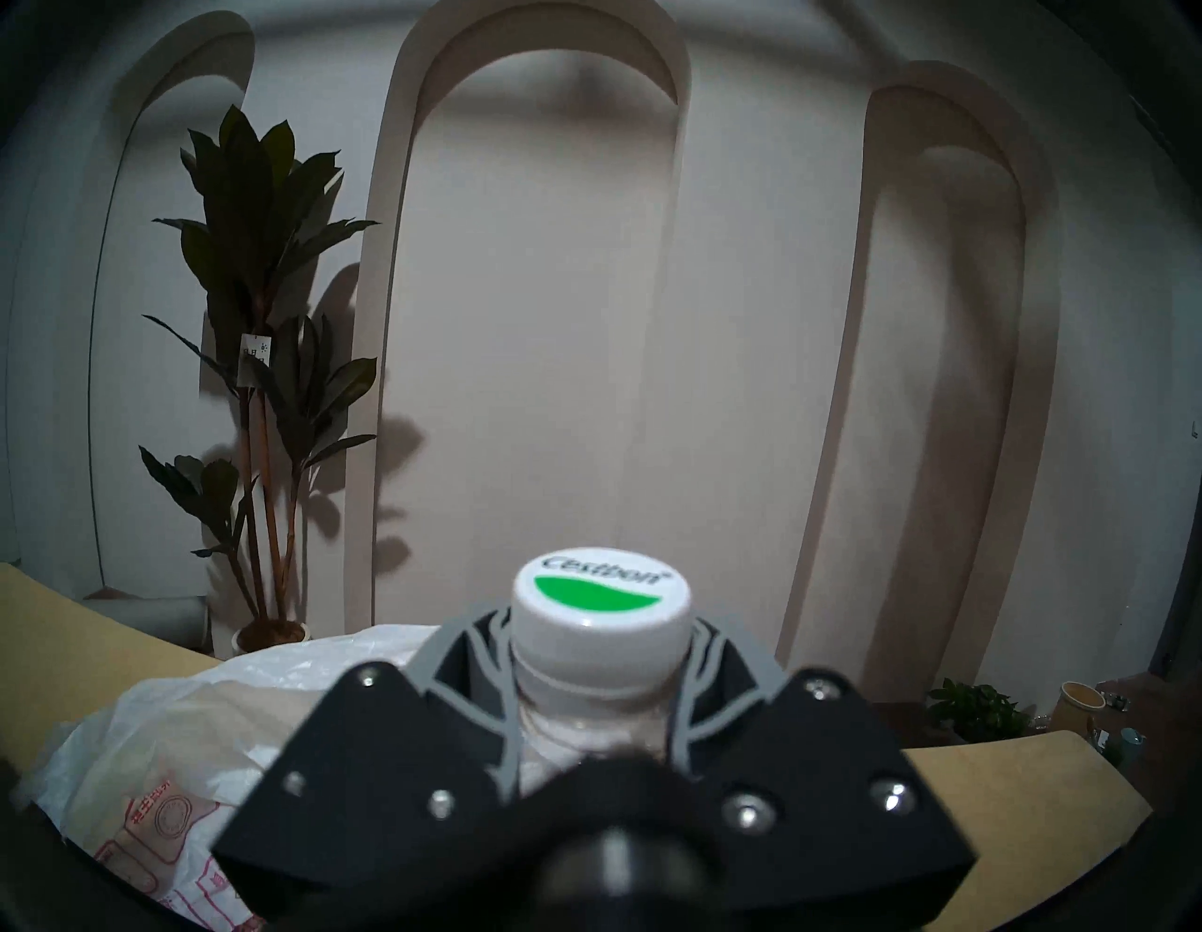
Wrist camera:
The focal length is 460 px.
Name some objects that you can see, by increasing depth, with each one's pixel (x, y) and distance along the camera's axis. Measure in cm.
tall green potted plant: [258, 199]; 84.6 cm
small green plant: [980, 713]; 115.1 cm

